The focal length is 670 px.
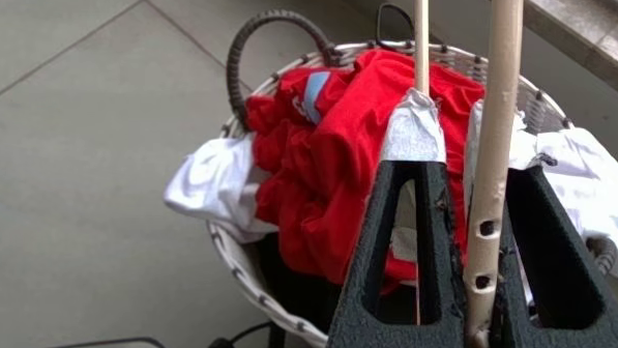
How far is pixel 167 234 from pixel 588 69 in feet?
2.017

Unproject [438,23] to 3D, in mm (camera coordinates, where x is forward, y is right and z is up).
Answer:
(990, 196, 227)

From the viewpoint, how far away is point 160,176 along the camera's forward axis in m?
1.035

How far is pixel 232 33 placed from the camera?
1144 mm

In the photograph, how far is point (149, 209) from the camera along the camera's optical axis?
3.316ft

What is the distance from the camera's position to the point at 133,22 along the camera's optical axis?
45.84 inches

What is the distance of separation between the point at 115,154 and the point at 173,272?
21.4cm

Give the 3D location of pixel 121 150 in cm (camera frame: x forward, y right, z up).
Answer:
(105.8, -27.6, 3.7)

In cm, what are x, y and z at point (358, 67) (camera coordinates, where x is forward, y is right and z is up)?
(59.2, 4.5, 9.4)

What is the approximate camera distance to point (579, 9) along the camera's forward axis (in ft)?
2.599

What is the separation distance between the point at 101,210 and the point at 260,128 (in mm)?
450

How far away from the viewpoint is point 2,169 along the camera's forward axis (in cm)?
105.4

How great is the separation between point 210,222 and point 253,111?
4.38 inches

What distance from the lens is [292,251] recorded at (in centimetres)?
58.4

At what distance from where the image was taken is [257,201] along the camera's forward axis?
0.629 meters

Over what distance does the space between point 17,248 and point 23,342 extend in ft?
0.437

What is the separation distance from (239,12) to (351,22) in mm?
191

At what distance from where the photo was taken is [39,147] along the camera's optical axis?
1068 millimetres
